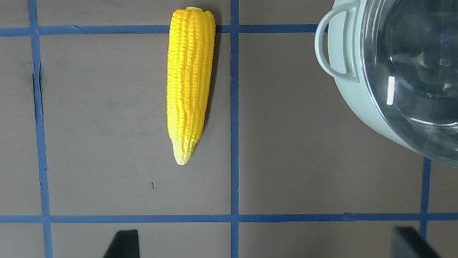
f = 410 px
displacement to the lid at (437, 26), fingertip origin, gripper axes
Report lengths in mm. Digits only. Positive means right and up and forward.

(213, 95, 297)

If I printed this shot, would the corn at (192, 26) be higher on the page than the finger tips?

yes

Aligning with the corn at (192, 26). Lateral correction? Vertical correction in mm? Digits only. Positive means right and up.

(-52, 95)

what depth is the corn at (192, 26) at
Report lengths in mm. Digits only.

445

